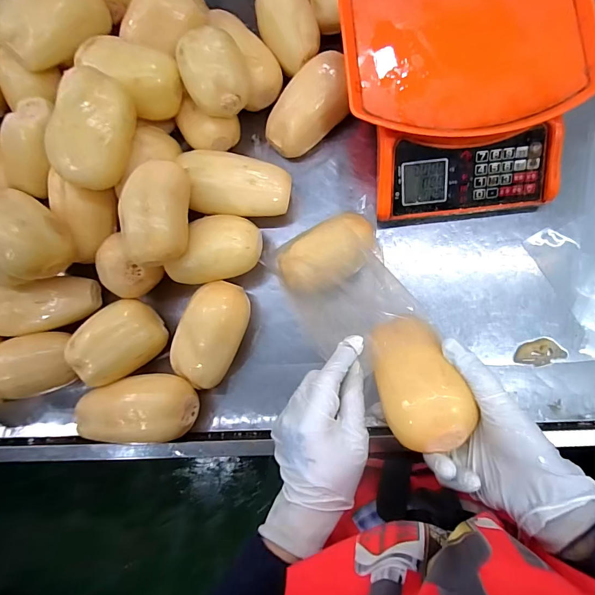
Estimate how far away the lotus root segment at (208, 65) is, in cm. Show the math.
Edges: (212, 26), (212, 116)
Physical span ≈ 11.7 cm
Span in pixels = 116 − 26 = 90 px
Focal length ≈ 370 px
Depth = focal length × physical span / span in pixels = 370 × 11.7 / 90 = 48.1 cm
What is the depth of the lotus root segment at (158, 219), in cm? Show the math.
Edges: (154, 160), (154, 266)
Physical span ≈ 12.5 cm
Span in pixels = 266 − 160 = 106 px
Depth = focal length × physical span / span in pixels = 370 × 12.5 / 106 = 43.6 cm
